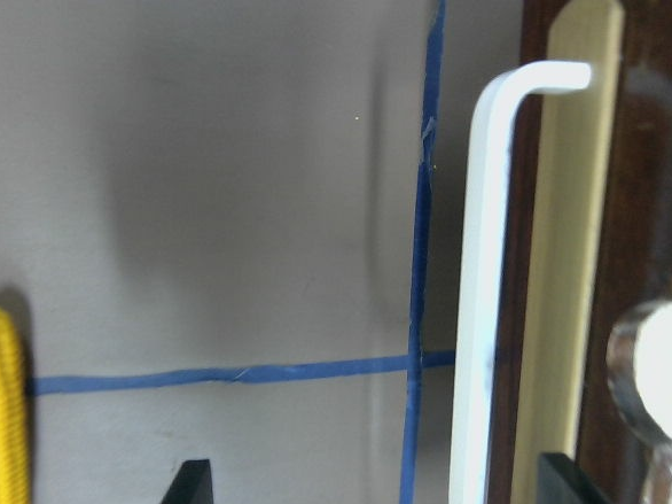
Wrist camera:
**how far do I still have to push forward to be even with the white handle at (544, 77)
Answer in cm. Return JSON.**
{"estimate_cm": 0.7}

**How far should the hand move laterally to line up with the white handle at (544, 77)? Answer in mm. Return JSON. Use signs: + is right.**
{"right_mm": 50}

